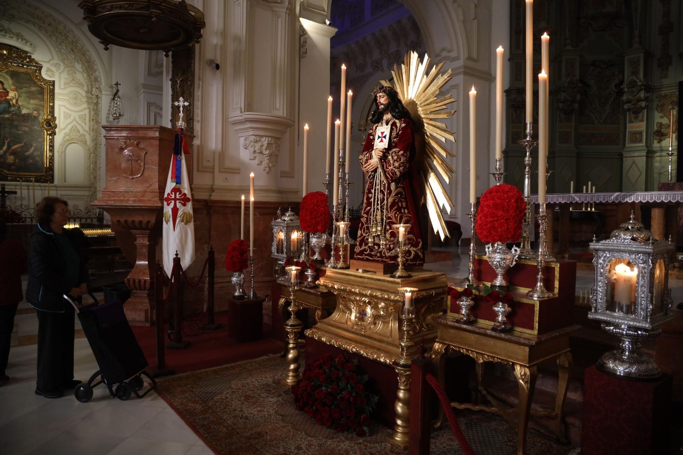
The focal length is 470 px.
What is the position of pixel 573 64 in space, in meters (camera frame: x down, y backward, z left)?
(-3.58, -10.41, -5.09)

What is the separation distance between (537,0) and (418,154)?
8990mm

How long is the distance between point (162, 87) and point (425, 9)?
610cm

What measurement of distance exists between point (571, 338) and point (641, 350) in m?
0.47

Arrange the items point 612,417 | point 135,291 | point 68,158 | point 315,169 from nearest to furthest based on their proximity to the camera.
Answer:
1. point 612,417
2. point 135,291
3. point 315,169
4. point 68,158

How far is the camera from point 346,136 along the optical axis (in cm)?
402

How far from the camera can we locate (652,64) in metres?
10.0

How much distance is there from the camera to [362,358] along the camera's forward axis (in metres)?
3.38

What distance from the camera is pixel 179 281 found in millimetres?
4871

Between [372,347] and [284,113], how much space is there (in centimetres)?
429

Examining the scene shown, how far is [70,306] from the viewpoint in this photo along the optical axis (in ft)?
12.1

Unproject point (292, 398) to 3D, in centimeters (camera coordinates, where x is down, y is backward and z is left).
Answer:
(132, -367, 38)

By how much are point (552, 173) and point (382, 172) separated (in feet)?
26.7

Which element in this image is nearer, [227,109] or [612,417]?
[612,417]

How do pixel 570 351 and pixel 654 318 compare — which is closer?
pixel 654 318

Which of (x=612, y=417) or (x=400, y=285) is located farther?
(x=400, y=285)

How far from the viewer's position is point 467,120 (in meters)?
10.0

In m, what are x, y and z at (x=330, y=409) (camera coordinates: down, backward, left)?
(1.22, -3.17, 0.08)

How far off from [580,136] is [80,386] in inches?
420

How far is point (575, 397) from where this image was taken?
327cm

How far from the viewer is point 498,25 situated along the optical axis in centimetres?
1059

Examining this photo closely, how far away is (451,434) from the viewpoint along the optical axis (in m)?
3.11

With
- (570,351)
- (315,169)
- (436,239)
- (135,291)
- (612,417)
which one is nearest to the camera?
(612,417)
